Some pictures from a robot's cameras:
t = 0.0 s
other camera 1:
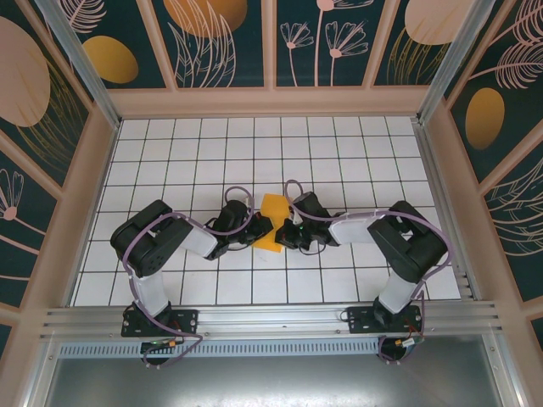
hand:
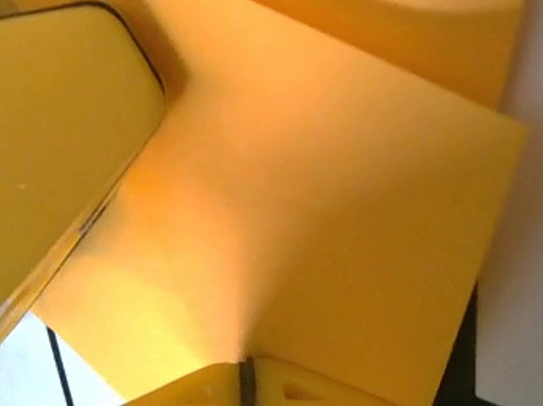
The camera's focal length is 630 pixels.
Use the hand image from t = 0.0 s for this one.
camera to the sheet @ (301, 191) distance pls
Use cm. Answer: 7.2
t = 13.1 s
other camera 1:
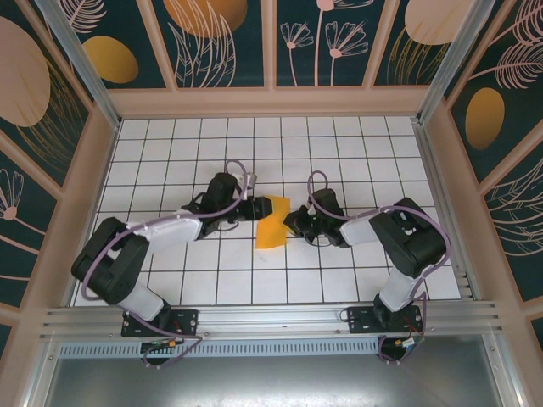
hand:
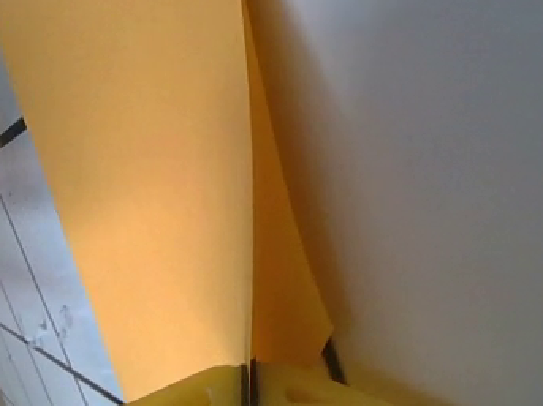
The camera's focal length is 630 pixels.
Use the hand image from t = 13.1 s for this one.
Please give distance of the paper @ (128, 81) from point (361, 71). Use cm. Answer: 5.4
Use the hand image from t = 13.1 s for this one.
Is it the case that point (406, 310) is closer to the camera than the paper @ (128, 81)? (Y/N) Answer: Y
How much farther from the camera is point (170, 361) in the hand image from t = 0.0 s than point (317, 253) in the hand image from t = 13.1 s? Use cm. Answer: 2.0
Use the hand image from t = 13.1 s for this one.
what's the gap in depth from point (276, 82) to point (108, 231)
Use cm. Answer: 6.1
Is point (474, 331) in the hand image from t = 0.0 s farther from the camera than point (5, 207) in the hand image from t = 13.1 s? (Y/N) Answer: N
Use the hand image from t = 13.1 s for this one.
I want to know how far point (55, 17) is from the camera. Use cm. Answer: 12.4
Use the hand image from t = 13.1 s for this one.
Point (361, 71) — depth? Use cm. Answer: 6.9
